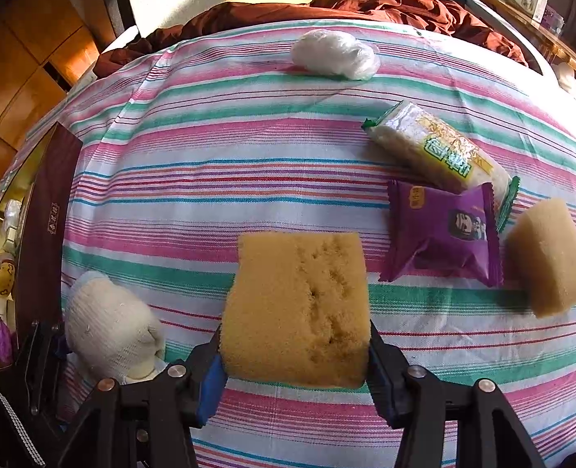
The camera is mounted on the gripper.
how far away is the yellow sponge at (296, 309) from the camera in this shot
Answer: About 94 mm.
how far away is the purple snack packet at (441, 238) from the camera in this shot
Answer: About 99 mm.
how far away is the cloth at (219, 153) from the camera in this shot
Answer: About 171 mm.
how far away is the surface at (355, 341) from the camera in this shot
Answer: About 89 mm.
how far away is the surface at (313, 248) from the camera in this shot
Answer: About 108 mm.
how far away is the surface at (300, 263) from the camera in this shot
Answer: About 104 mm.
